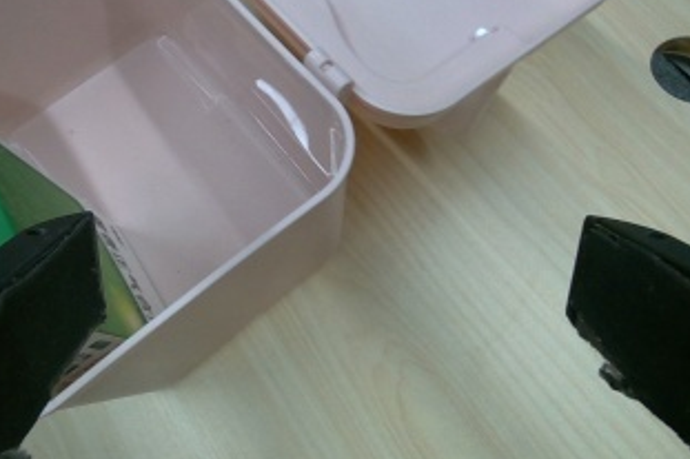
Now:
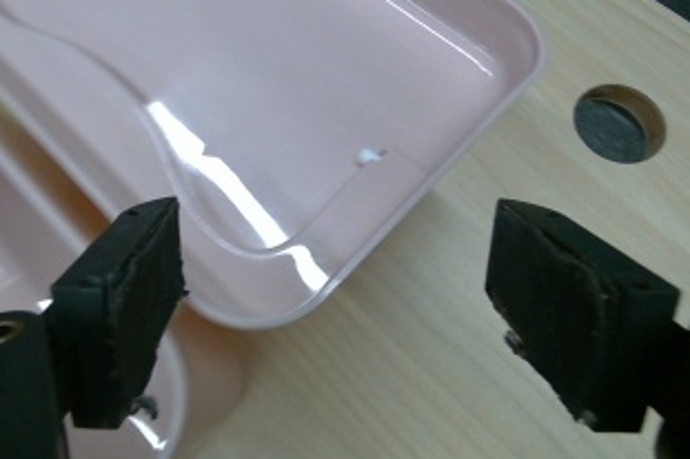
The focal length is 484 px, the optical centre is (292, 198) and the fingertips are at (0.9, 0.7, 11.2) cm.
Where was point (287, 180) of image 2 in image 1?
[415, 43]
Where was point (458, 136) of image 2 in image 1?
[556, 25]
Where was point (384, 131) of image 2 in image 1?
[494, 17]
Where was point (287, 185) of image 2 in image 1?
[415, 46]
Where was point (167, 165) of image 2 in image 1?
[332, 19]
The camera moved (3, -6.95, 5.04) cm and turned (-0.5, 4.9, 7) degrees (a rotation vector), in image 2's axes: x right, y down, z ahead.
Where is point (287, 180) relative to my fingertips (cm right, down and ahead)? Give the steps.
Match in image 1: (415, 43)
Lens distortion: small
Corrected for the turn = (415, 43) rotated by (0.5, -4.9, -7) degrees = (353, 30)
Parallax in y = 30 − 180 = -150 px
Pixels from centre = 30 − 198 = -168 px
Depth = (focal length × move down − pixels from centre × move ahead) / parallax = (484 × (-6.95) − (-168) × 5.04) / (-150) = (-3363.8 − (-846.72)) / (-150) = -2517.08 / (-150) = 16.8 cm
Right of the camera = (x − centre x) × depth / focal length = (287 − 292) × 16.8 / 484 = -0.2 cm
Down from the camera = (y − centre y) × depth / focal length = (180 − 198) × 16.8 / 484 = -0.6 cm
Offset = (right, down, depth) − fingertips = (-0.2, -0.6, 16.8) − (0.9, 0.7, 11.2) = (-1.1, -1.3, 5.6) cm
Is that point where the fingertips would close? no
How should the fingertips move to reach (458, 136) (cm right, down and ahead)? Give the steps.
Match in image 1: (556, 25)
Lens distortion: small
Corrected for the turn = (556, 25) rotated by (0.5, -4.9, -7) degrees = (483, 0)
Parallax in y = 0 − 136 = -136 px
Pixels from centre = 0 − 198 = -198 px
Depth = (focal length × move down − pixels from centre × move ahead) / parallax = (484 × (-6.95) − (-198) × 5.04) / (-136) = (-3363.8 − (-997.92)) / (-136) = -2365.88 / (-136) = 17.4 cm
Right of the camera = (x − centre x) × depth / focal length = (458 − 292) × 17.4 / 484 = 6.0 cm
Down from the camera = (y − centre y) × depth / focal length = (136 − 198) × 17.4 / 484 = -2.2 cm
Offset = (right, down, depth) − fingertips = (6.0, -2.2, 17.4) − (0.9, 0.7, 11.2) = (5.1, -2.9, 6.2) cm
Is that point where the fingertips would close? no
